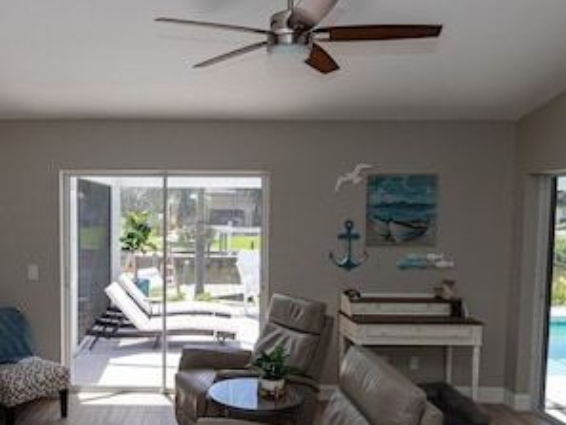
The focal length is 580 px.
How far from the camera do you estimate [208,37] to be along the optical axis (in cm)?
361

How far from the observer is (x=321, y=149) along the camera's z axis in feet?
17.2

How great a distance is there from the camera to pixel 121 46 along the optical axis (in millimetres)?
3596

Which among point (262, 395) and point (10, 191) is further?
point (10, 191)

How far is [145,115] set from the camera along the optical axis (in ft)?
16.0

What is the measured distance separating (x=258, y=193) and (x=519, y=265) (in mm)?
2248

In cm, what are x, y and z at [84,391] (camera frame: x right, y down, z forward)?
(-179, 161, 493)

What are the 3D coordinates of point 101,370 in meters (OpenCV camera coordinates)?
(-1.70, 1.48, 5.17)

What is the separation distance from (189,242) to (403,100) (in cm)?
213

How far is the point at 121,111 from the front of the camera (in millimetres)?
4756

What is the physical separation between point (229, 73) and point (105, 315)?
263 cm

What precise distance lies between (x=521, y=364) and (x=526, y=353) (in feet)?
0.36

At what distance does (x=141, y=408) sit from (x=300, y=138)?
268 centimetres

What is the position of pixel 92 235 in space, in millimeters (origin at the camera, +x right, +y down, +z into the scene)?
(-1758, 208, 5120)

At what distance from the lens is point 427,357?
530cm

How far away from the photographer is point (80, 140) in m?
4.91

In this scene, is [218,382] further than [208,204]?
No

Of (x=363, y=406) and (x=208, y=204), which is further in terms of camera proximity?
(x=208, y=204)

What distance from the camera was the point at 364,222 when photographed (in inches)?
208

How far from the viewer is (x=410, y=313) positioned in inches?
203

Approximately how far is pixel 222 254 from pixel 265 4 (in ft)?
8.39

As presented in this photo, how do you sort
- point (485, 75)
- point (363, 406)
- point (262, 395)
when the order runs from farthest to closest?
1. point (485, 75)
2. point (262, 395)
3. point (363, 406)

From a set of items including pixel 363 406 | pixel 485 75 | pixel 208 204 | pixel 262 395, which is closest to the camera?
pixel 363 406
